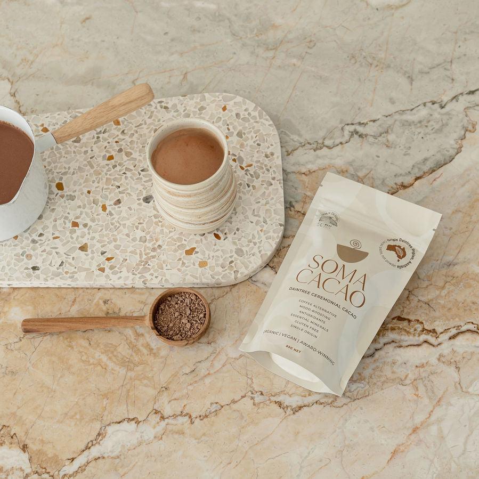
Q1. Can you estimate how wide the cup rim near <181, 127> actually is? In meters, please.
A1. 0.07 m.

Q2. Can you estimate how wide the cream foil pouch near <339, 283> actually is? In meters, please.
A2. 0.11 m.

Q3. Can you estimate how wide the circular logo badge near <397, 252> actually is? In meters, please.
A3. 0.03 m.

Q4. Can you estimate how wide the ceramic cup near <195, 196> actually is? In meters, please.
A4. 0.08 m.

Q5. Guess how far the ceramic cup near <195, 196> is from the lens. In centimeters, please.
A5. 70 cm.

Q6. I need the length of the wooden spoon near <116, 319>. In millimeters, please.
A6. 177 mm.

